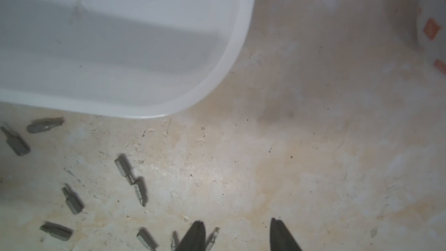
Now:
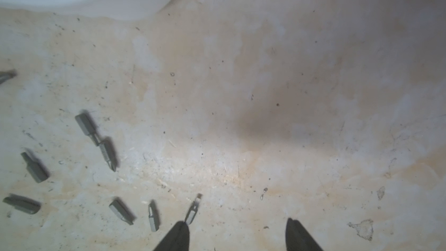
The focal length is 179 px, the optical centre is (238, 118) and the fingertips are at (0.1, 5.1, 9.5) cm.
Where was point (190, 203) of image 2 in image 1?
[208, 235]
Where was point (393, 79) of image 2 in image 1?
[390, 141]
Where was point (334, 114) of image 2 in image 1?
[338, 167]
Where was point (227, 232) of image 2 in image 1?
out of view
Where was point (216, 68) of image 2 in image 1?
[242, 125]
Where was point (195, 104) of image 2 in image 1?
[220, 153]
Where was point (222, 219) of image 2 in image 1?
[235, 249]
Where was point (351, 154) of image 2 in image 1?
[351, 199]
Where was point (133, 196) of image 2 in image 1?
[157, 227]
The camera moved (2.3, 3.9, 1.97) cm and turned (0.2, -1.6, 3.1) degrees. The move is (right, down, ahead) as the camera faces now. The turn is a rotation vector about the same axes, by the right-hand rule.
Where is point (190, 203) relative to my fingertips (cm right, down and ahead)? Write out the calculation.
Match in image 1: (208, 235)
Lens distortion: small, but non-square pixels can throw off triangulation
Estimated depth: about 15.4 cm
Right of the camera: about -4.2 cm
Down from the camera: about 6.8 cm
From the fingertips = (right, down, depth) - fingertips = (-4.2, 6.8, 15.4) - (0.1, 5.1, 9.5) = (-4.3, 1.7, 5.9) cm
Is that point where the fingertips would close? no
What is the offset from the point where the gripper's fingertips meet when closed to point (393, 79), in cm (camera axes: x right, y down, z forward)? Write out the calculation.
Match in image 1: (390, 141)
Lens distortion: small, but non-square pixels can throw off triangulation
Estimated depth: about 13.3 cm
Right of the camera = (x - centre x) * depth / focal length = (393 - 238) * 13.3 / 179 = 11.5 cm
Down from the camera = (y - centre y) * depth / focal length = (79 - 118) * 13.3 / 179 = -2.9 cm
From the fingertips = (right, down, depth) - fingertips = (11.5, -2.9, 13.3) - (0.1, 5.1, 9.5) = (11.4, -8.0, 3.8) cm
Is that point where the fingertips would close? no
